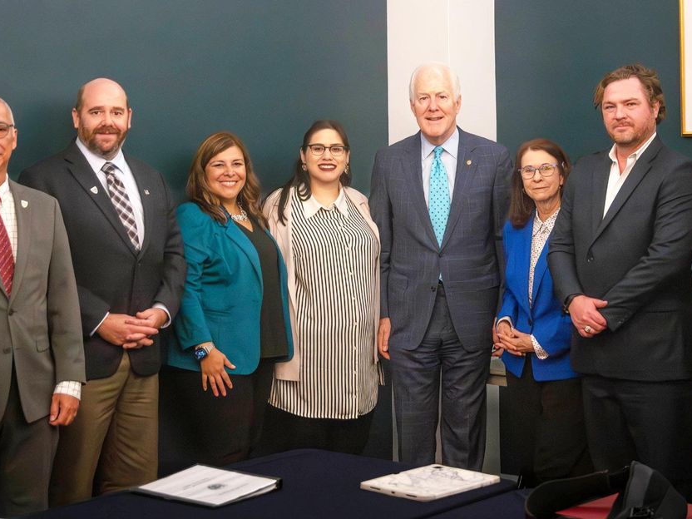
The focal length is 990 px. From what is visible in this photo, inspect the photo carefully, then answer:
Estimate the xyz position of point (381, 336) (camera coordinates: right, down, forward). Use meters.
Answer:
(0.16, 0.34, 4.45)

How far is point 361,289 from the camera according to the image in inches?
171

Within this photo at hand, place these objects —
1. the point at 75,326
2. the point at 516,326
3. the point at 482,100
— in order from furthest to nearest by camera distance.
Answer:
the point at 482,100 > the point at 516,326 > the point at 75,326

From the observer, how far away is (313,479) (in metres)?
2.58

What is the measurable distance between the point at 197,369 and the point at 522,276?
1400 mm

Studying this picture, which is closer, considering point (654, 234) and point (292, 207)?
point (654, 234)

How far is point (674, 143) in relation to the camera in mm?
4837

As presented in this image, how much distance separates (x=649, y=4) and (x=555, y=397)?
2123 mm

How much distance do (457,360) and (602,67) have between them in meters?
1.80

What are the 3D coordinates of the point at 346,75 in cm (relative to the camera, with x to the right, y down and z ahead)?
(0, -98, 528)

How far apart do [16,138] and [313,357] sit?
5.00 ft

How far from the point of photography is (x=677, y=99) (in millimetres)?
4825

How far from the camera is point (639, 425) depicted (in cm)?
369

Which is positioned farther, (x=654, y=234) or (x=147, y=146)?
(x=147, y=146)

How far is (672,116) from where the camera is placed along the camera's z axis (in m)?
4.85

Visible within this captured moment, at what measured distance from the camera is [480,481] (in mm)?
2504

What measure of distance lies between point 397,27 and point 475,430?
232cm

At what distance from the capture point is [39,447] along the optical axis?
3448 mm

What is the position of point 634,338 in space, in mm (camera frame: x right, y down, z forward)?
(1073, 296, 3670)

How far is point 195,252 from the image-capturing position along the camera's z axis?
4.08m

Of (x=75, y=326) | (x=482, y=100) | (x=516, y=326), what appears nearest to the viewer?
(x=75, y=326)

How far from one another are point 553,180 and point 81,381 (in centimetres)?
201

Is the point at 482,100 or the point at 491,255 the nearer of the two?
the point at 491,255
